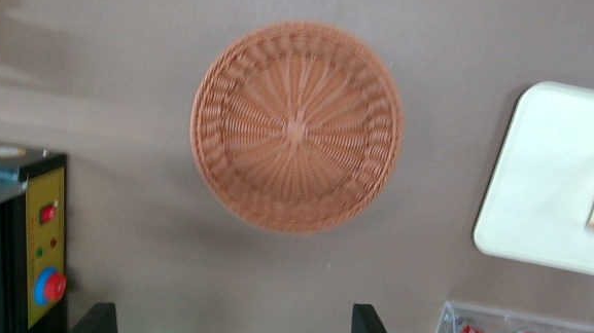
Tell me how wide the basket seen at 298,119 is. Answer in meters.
around 0.291 meters

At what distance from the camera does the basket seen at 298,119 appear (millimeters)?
around 593 millimeters

